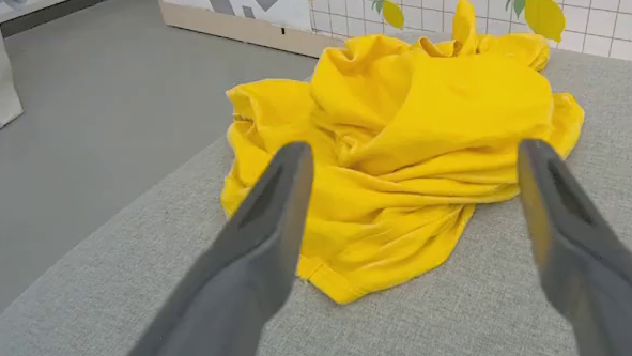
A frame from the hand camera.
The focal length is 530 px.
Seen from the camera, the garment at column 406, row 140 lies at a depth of 28.9 cm.
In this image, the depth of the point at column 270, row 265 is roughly 8.7 cm.
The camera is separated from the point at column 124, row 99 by 132.2 cm.
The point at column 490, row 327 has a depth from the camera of 24.5 cm.
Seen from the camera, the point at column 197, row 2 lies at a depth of 147.0 cm.
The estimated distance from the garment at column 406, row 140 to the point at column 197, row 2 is 132.7 cm.
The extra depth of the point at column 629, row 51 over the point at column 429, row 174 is 57.9 cm.
